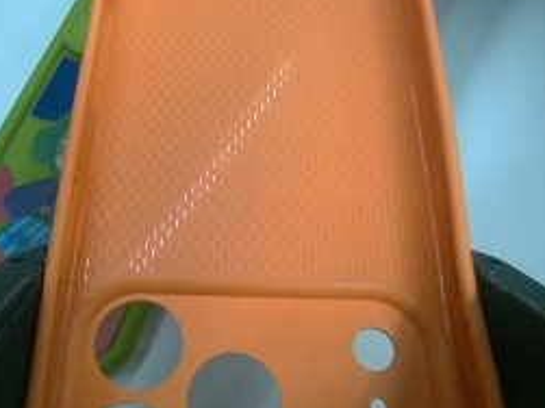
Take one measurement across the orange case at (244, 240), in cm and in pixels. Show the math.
Real size ≈ 7.1 cm
Edge pixels: (54, 241), (468, 239)
Size in pixels = √((468 − 54)² + (241 − 239)²) = 414 px
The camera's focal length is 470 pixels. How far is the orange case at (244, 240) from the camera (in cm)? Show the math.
Depth = focal length × real size ÷ size in pixels = 470 × 7.1 ÷ 414 = 8.1 cm
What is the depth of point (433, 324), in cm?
8.0
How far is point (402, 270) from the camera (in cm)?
8.4
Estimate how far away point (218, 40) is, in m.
0.10
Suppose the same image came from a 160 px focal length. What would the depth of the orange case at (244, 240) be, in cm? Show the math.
Depth = focal length × real size ÷ size in pixels = 160 × 7.1 ÷ 414 = 2.7 cm
